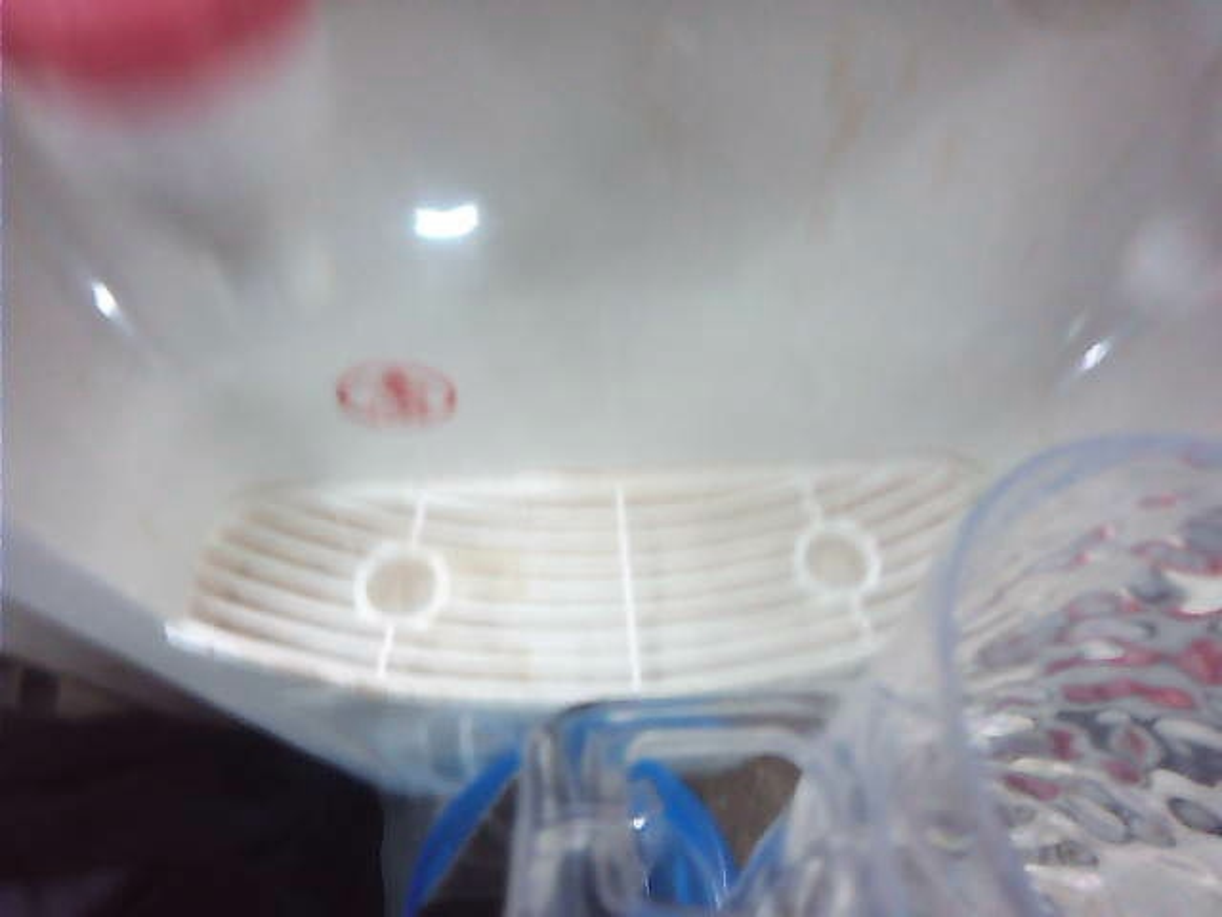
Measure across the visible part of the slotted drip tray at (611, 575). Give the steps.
True span ≈ 6.2 cm
Opposite edges: (569, 475), (577, 700)
Span in pixels = √((577 − 569)² + (700 − 475)²) = 225 px
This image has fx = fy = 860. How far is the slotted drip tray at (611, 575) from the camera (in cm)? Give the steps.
Distance = focal length × true span / span in pixels = 860 × 6.2 / 225 = 23.7 cm
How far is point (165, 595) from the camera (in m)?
0.21
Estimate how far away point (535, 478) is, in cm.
24.2
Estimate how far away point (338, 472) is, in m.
0.23
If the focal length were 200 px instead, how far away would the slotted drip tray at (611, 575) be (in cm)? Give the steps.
Distance = focal length × true span / span in pixels = 200 × 6.2 / 225 = 5.5 cm
